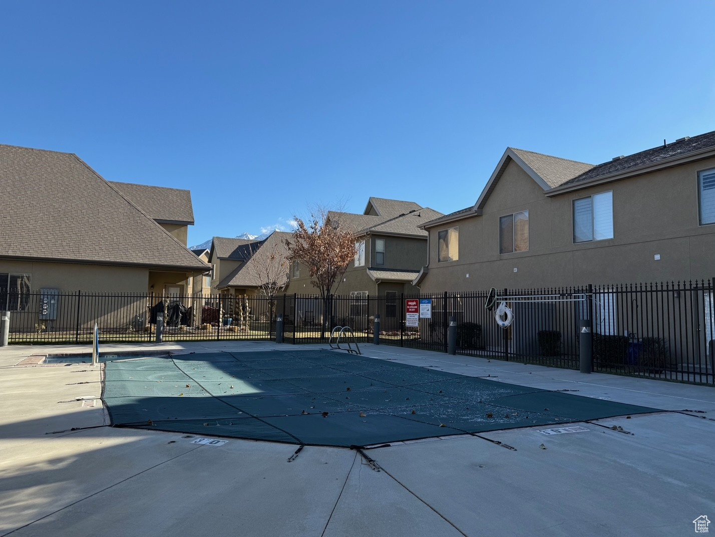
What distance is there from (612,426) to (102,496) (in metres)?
5.99

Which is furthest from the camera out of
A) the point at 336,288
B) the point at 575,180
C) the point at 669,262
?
the point at 336,288

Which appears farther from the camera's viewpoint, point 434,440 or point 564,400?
point 564,400

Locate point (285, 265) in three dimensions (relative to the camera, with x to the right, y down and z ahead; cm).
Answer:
(-579, -22, 4144)

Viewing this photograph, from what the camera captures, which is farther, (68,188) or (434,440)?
(68,188)

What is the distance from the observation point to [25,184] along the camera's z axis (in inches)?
984

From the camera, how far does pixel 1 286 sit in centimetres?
2194

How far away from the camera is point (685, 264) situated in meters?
13.7

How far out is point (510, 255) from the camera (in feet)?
64.6

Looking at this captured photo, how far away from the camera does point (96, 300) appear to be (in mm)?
23578

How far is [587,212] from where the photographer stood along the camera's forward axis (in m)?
17.0

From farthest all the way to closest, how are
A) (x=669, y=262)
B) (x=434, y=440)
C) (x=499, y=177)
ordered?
(x=499, y=177), (x=669, y=262), (x=434, y=440)

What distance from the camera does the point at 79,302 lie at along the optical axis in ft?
66.9

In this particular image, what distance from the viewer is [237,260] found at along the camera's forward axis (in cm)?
4822

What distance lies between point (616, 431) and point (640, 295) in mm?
9755

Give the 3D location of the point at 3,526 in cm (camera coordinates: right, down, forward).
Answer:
(-255, 186, 370)

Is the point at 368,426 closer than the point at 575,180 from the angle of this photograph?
Yes

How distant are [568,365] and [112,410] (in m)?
11.6

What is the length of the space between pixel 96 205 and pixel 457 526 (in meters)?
26.6

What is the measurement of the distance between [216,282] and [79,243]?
2670 centimetres

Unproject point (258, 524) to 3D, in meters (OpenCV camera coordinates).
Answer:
(-0.73, 1.88, 3.77)

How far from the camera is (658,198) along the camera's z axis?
48.1ft

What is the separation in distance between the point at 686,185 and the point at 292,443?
43.9 ft
